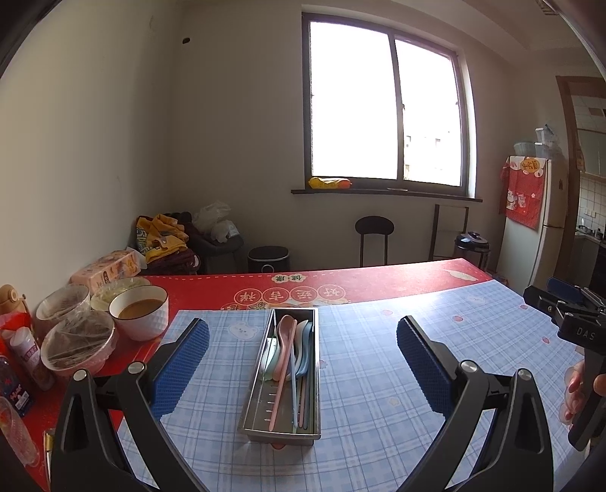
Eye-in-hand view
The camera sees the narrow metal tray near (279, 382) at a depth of 12 in.
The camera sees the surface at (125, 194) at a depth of 31 in.
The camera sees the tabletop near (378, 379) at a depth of 13 in.
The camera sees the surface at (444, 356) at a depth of 3 in.
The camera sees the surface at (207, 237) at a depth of 44 in.
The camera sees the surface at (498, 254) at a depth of 64 in.
